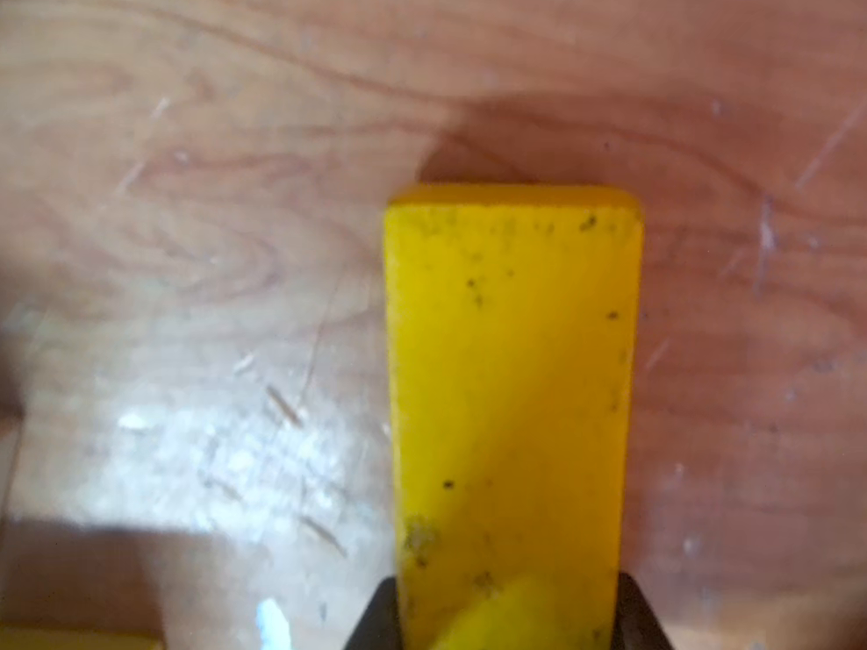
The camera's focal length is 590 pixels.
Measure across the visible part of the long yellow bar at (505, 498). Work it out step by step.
True size: about 2.8 cm
Edges: (397, 498), (621, 498)
Size in the image = 621 - 397 = 224 px
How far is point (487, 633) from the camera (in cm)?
7.8
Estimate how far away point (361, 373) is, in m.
0.090
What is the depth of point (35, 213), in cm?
8.5
